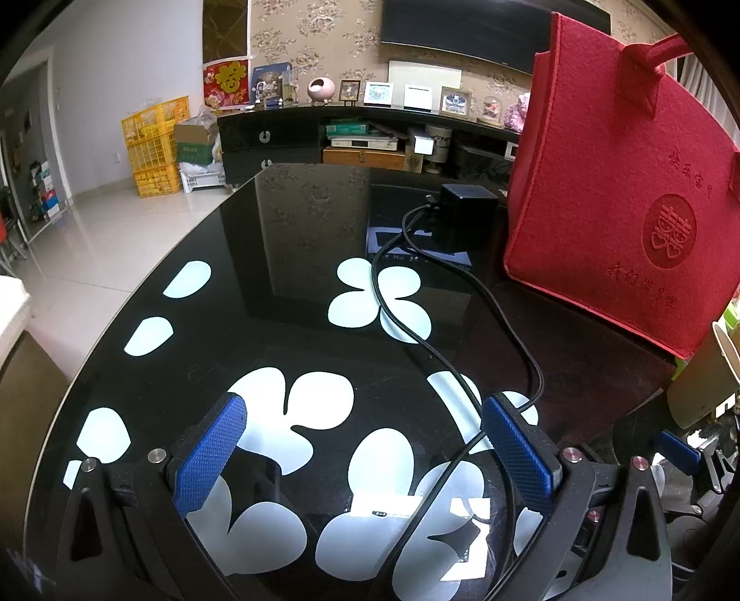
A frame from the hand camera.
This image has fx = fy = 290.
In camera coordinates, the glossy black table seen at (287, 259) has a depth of 24.6 centimetres.
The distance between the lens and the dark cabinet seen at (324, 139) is 110.8 centimetres.
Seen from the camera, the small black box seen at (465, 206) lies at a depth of 28.6 centimetres.
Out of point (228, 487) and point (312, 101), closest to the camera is point (228, 487).
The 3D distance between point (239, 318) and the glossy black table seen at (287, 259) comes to 7.6 centimetres.
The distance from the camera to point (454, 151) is 109.5 centimetres.
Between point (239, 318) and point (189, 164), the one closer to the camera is point (239, 318).
